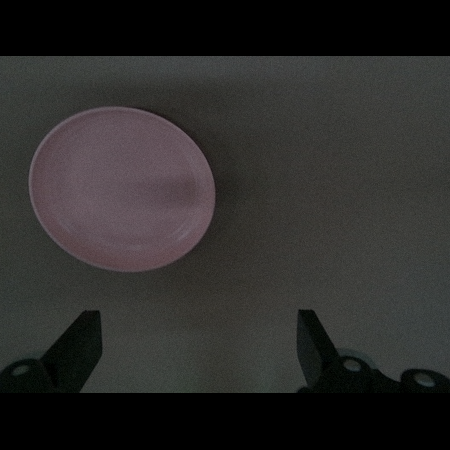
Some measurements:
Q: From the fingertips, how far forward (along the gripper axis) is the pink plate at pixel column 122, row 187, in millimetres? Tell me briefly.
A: 222mm more.
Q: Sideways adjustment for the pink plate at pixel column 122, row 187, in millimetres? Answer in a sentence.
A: It comes to 104mm to the left.
